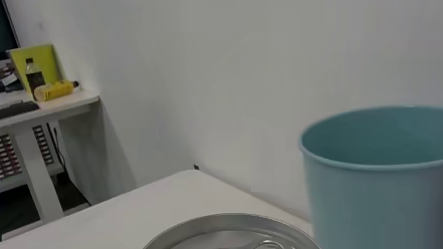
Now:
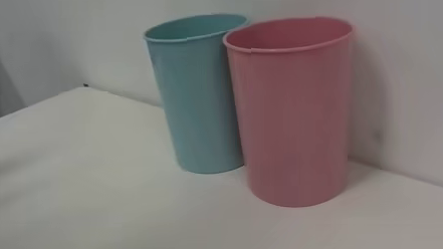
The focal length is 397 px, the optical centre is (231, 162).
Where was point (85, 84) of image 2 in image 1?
[196, 166]
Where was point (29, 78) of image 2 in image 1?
[137, 148]
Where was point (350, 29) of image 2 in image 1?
out of view
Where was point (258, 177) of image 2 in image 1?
out of view
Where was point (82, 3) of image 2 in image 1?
[202, 75]
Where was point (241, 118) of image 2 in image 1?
out of view
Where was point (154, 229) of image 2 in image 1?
out of view
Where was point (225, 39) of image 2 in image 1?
out of view
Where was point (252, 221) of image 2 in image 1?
out of view
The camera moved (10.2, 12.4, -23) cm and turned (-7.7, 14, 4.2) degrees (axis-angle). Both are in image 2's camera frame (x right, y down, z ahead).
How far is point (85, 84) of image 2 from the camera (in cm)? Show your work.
In image 1: (196, 166)
Lens distortion: small
Corrected for the turn = (196, 166) rotated by (7.7, -14, -4.2) degrees = (92, 117)
Disparity in y = 117 − 84 = 33 px
Pixels from centre = 117 − 162 = -45 px
Depth = (focal length × move down − pixels from centre × move ahead) / disparity = (397 × 12.4 − (-45) × (-23)) / 33 = (4922.8 − 1035) / 33 = 3887.8 / 33 = 117.8 cm
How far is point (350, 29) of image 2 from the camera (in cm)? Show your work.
In image 1: out of view, so can't triangulate
Depth ≈ 48.4 cm
